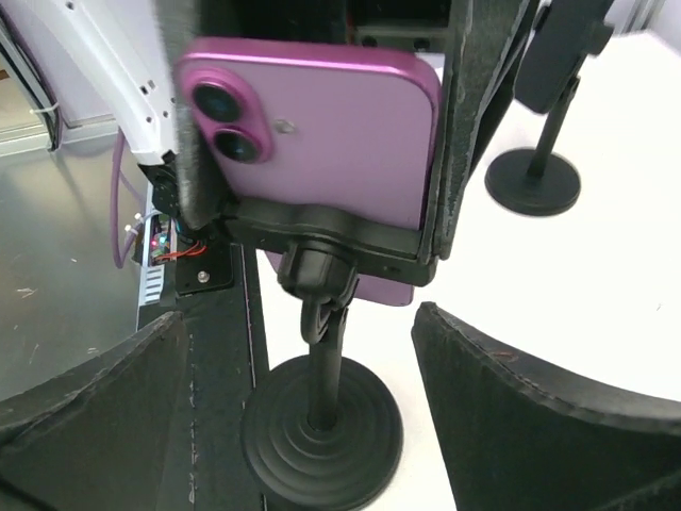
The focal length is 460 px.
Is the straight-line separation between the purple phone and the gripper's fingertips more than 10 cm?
no
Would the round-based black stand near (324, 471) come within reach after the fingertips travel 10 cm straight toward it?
no
